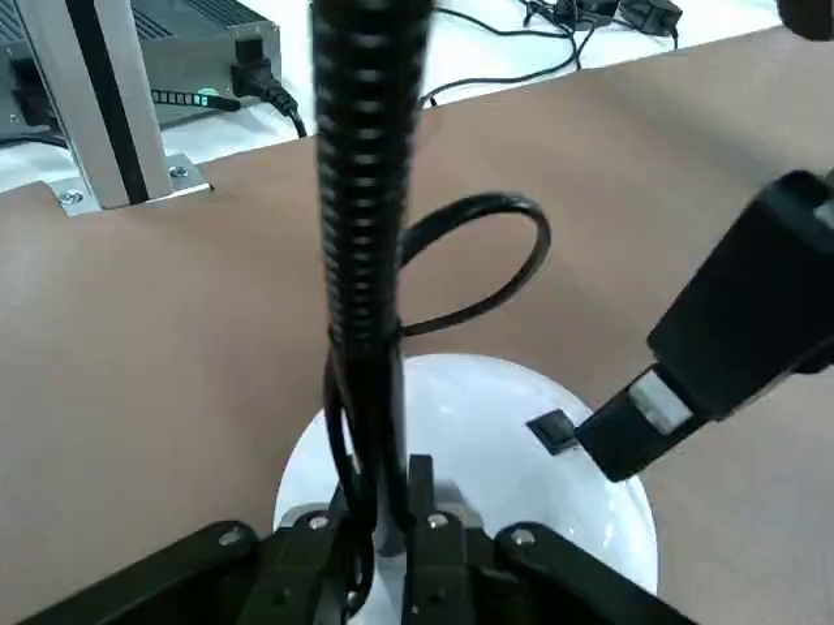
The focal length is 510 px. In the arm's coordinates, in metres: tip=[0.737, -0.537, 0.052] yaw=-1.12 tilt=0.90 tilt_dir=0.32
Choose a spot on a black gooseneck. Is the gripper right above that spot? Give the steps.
Black gooseneck: pixel (365, 195)
Spot straight below the gripper: (379, 535)
Gap right in the image ~ -0.015 m
Gap up in the image ~ -0.020 m, ignoring height (the point only appears above the landing spot because of the viewpoint)
Image right, in the arm's axes = (cos(yaw), sin(yaw)) = (cos(-1.12), sin(-1.12)) = (0.436, -0.900)
Image up, in the arm's axes = (-sin(yaw), cos(yaw)) = (0.900, 0.436)
Move = gap right * image right + gap up * image up = -0.015 * (0.436, -0.900) + (-0.020) * (0.900, 0.436) = (-0.025, 0.005) m
Goal = tip + move = (0.737, -0.537) + (-0.025, 0.005) = (0.712, -0.532) m
Length of the move = sqrt((-0.025)**2 + 0.005**2) = 0.025 m
Lined up (within 0.02 m)? 0.025 >= 0.02, so no
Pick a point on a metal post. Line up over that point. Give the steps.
Metal post: pixel (91, 104)
Spot straight below the gripper: (379, 535)
Gap right in the image ~ -0.154 m
Gap up in the image ~ 0.164 m
Image right, in the arm's axes = (cos(yaw), sin(yaw)) = (cos(-1.12), sin(-1.12)) = (0.436, -0.900)
Image up, in the arm's axes = (-sin(yaw), cos(yaw)) = (0.900, 0.436)
Move = gap right * image right + gap up * image up = -0.154 * (0.436, -0.900) + 0.164 * (0.900, 0.436) = (0.080, 0.210) m
Goal = tip + move = (0.737, -0.537) + (0.080, 0.210) = (0.817, -0.327) m
Length of the move = sqrt(0.080**2 + 0.210**2) = 0.225 m
Lined up to begin with (within 0.02 m)? 0.225 >= 0.02, so no
